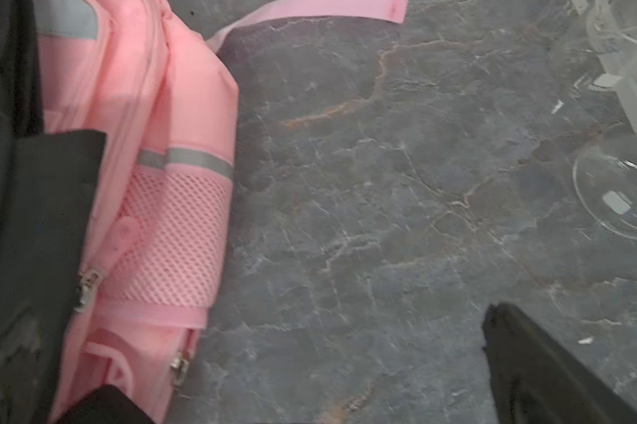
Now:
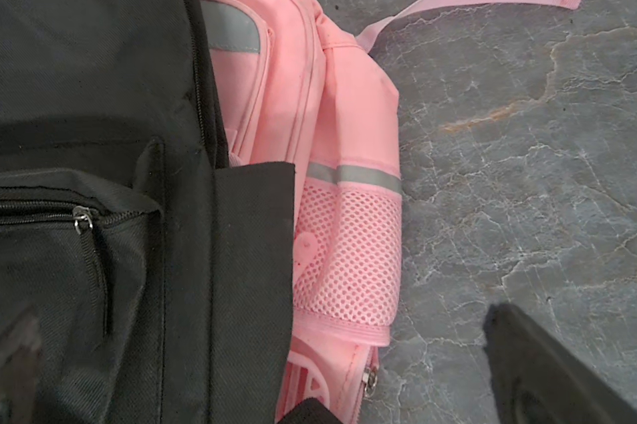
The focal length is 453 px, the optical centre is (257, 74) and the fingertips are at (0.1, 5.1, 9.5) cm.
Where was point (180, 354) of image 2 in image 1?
out of view
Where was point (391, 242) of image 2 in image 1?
[214, 222]
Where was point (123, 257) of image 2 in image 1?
out of view
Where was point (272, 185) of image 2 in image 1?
[76, 152]
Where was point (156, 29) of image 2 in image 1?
out of view
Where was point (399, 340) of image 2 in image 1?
[224, 331]
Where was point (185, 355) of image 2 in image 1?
out of view
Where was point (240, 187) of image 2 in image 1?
[42, 155]
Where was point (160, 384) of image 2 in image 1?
out of view
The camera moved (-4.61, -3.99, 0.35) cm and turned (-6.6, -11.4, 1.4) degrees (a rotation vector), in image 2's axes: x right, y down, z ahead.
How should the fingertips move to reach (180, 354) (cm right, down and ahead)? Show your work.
In image 1: out of view, so can't triangulate
Depth by eye ≈ 19.7 cm
Right of the camera ≈ -3.4 cm
Down from the camera ≈ 11.4 cm
From the fingertips = (right, down, depth) - fingertips = (-3.4, 11.4, 19.7) - (0.1, 5.1, 9.5) = (-3.5, 6.3, 10.2) cm
Between the fingers? no
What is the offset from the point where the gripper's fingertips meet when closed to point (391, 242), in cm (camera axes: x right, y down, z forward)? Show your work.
In image 1: (214, 222)
Lens distortion: small
Without the rotation = (214, 222) rotated by (6.6, 11.4, -1.4) degrees = (307, 166)
Shift in x = 307 - 391 = -84 px
Pixels from centre = 307 - 257 = 50 px
Depth = (focal length × move right - pixels from centre × move ahead) / shift = (453 × (-4.61) - 50 × 0.35) / (-84) = (-2088.33 - 17.5) / (-84) = -2105.83 / (-84) = 25.1 cm
Right of the camera ≈ 7.4 cm
Down from the camera ≈ 8.7 cm
From the fingertips = (right, down, depth) - fingertips = (7.4, 8.7, 25.1) - (0.1, 5.1, 9.5) = (7.3, 3.6, 15.6) cm
Between the fingers? no
